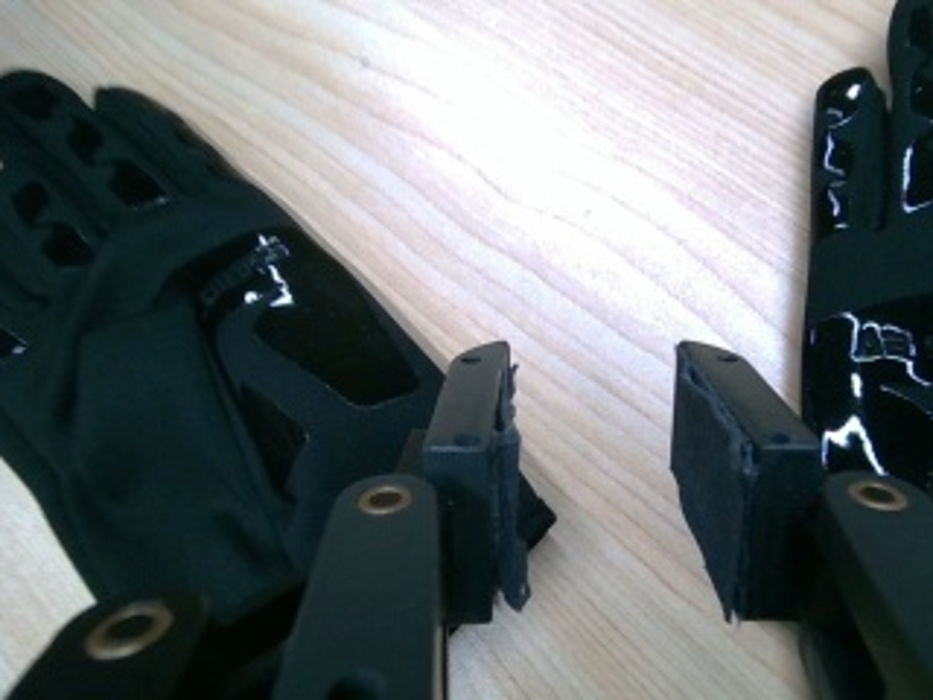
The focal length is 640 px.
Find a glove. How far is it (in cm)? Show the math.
Location: (185, 371)
Opposite edges: (8, 466), (272, 202)
Span in the image = sqrt((272 - 8)**2 + (466 - 202)**2) = 373 px
True span ~ 9.6 cm
Distance = focal length * true span / span in the image = 640 * 9.6 / 373 = 16.5 cm
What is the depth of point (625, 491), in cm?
16.4
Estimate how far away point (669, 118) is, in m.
0.197
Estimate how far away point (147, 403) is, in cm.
16.0
